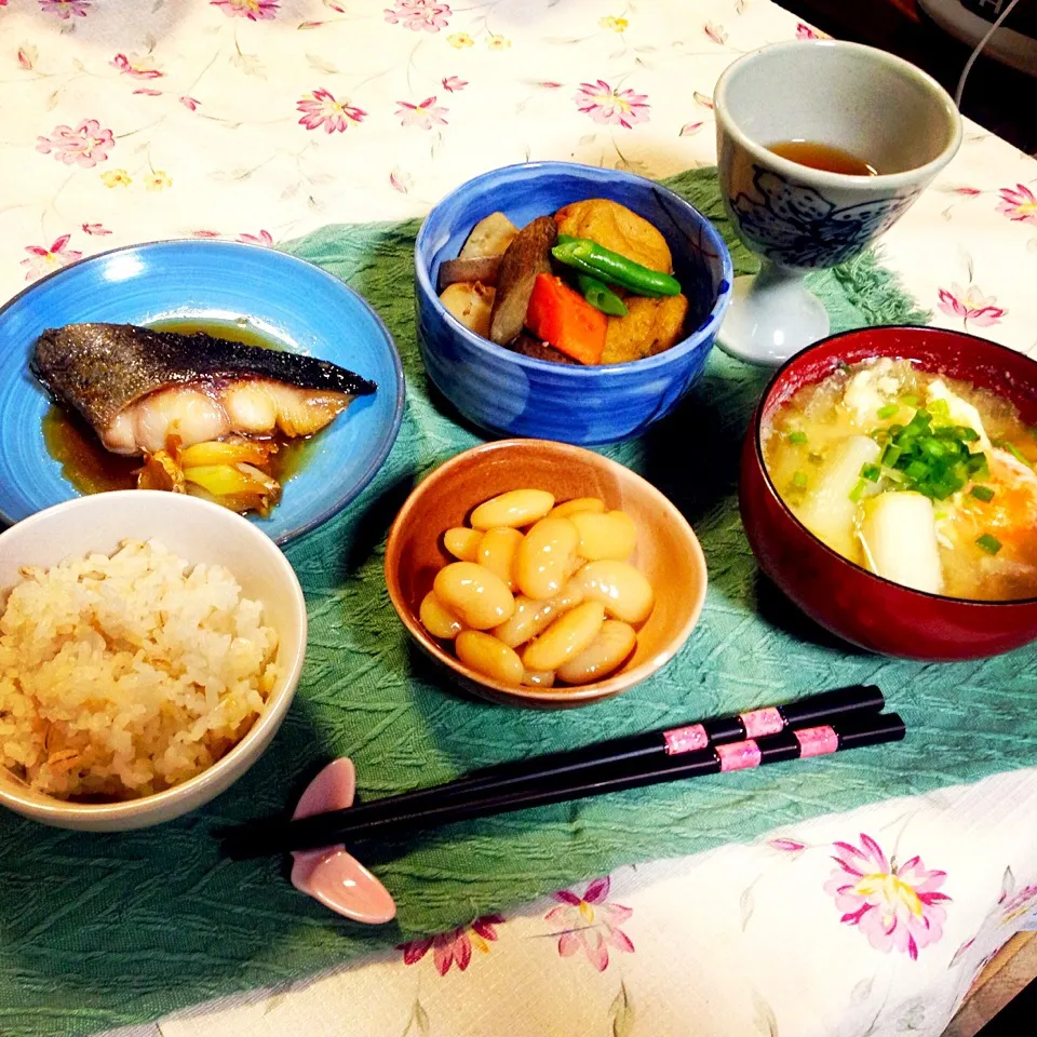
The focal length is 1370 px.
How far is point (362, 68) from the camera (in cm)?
65.7
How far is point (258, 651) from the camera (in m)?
0.420
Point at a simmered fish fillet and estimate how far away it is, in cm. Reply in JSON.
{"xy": [185, 386], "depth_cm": 49.5}
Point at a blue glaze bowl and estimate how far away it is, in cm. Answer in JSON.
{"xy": [547, 382], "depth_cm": 46.9}
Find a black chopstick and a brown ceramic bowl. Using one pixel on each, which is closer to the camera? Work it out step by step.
Black chopstick: pixel (568, 789), depth ≈ 42.1 cm
Brown ceramic bowl: pixel (565, 483), depth ≈ 46.8 cm
Depths: 42.1 < 46.8
Closer: black chopstick
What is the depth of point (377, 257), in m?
0.568
